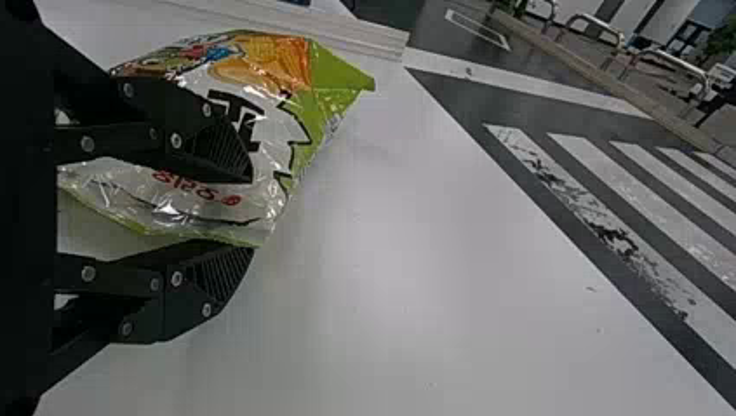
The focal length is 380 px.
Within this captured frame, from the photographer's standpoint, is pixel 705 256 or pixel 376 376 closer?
pixel 376 376

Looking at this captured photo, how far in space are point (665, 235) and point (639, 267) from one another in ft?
2.113

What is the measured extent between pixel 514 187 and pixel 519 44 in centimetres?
678.1

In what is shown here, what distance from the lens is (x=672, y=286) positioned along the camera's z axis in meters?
1.887

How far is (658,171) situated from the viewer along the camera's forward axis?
3343 mm

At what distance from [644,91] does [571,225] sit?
548.5cm

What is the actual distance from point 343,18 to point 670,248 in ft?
8.406

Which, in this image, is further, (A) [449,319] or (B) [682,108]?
(B) [682,108]

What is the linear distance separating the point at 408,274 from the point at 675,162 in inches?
187.84

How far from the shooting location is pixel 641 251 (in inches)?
81.14

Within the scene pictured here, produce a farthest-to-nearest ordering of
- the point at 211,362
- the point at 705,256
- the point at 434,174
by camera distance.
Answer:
1. the point at 705,256
2. the point at 434,174
3. the point at 211,362

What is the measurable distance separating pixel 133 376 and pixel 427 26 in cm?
510.1

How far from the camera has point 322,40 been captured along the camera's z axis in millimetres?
538

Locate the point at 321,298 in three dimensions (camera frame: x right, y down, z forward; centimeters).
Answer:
(-2.7, 5.2, 21.6)

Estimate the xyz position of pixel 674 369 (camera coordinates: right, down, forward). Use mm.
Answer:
(219, 116, 265)

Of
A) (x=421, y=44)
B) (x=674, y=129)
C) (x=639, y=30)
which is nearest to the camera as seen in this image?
(x=421, y=44)

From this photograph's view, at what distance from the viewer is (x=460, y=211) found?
0.332 m

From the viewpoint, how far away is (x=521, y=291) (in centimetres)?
27.6

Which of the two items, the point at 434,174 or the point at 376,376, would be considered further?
the point at 434,174

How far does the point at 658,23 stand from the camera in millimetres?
10848

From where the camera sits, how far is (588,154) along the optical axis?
3.031 meters

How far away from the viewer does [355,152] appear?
35.1cm

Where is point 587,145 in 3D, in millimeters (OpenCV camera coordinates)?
(1889, -540, 3211)
